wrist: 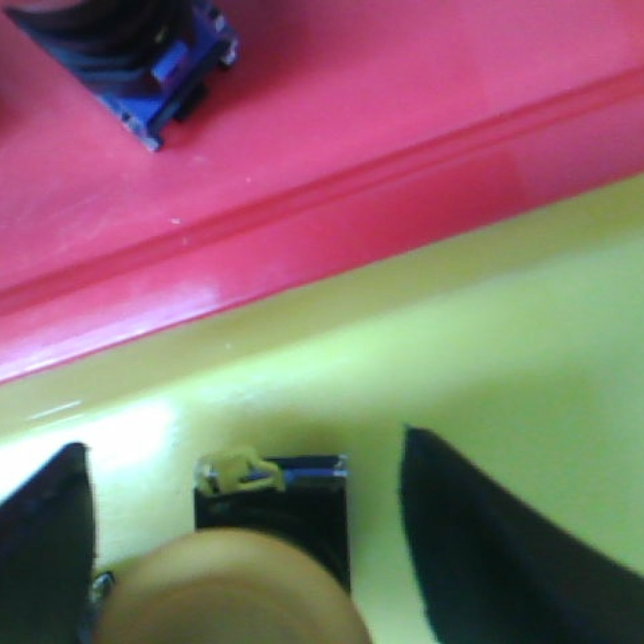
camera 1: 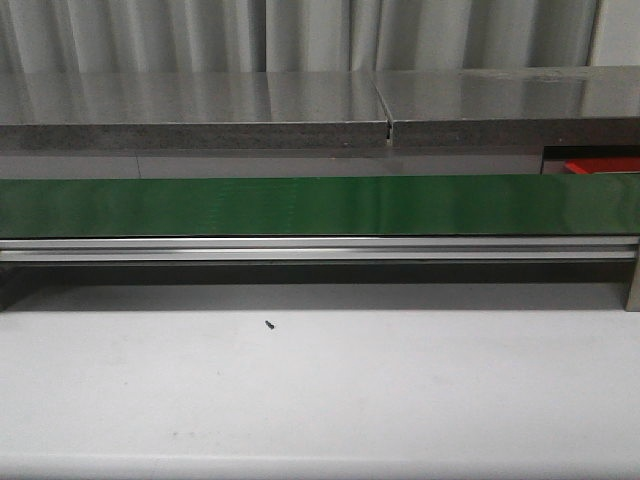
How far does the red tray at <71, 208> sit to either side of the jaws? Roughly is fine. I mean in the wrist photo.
left 5 cm

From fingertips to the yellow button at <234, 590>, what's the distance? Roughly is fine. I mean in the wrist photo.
~3 cm

